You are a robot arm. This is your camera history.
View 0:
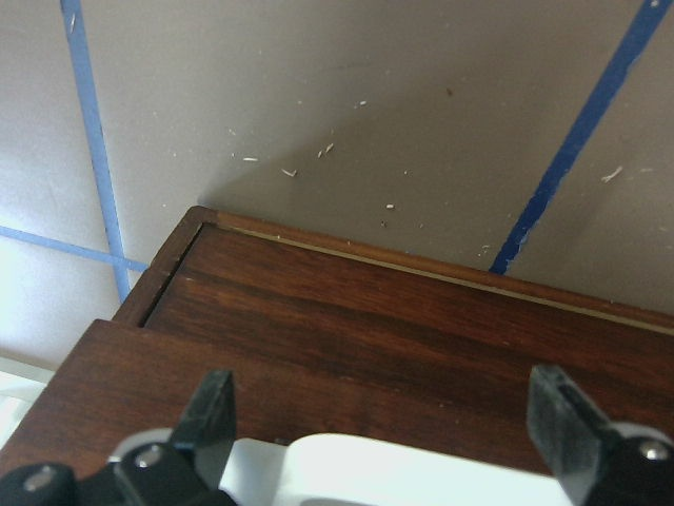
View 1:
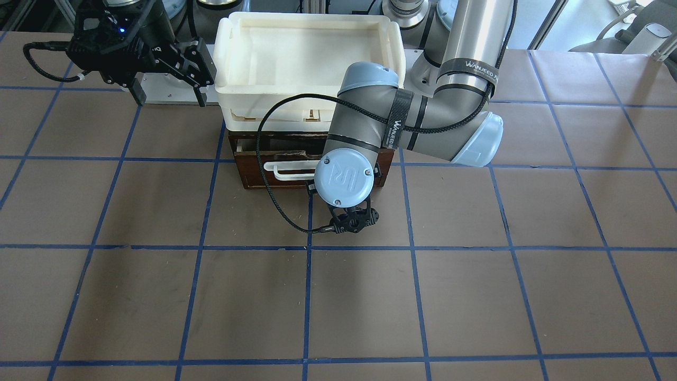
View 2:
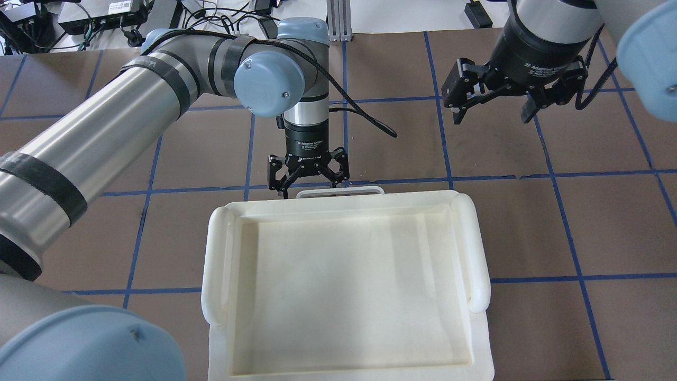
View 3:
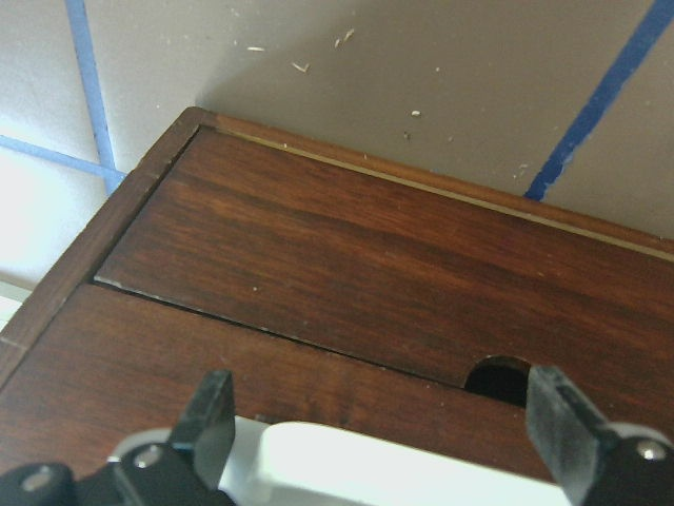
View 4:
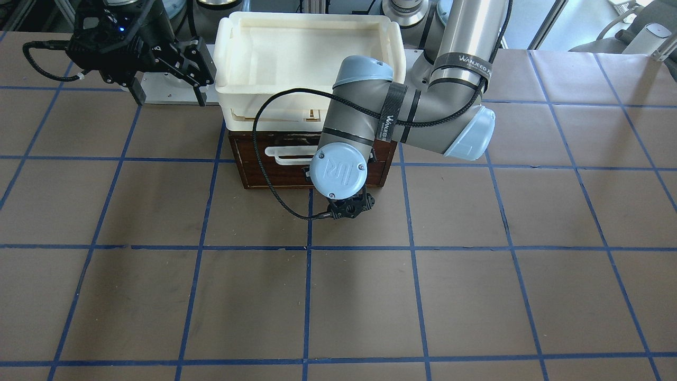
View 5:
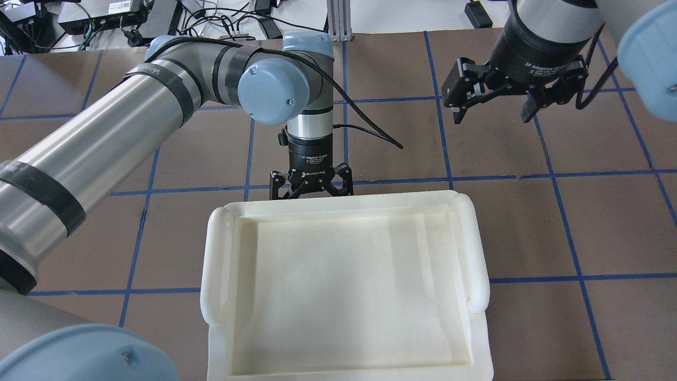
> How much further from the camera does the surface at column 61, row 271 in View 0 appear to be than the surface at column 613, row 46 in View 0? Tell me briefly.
Estimated 16.6 cm.
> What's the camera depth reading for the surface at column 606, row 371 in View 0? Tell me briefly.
Somewhere near 25.3 cm.
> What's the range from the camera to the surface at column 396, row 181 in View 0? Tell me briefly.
Its depth is about 25.6 cm.
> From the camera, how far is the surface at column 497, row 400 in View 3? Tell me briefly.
Close to 18.0 cm.
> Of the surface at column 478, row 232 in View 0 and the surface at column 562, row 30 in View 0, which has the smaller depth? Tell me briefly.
The surface at column 562, row 30 in View 0 is in front.
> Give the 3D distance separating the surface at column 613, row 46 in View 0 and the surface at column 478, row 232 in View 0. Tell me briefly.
Just about 10.8 cm.
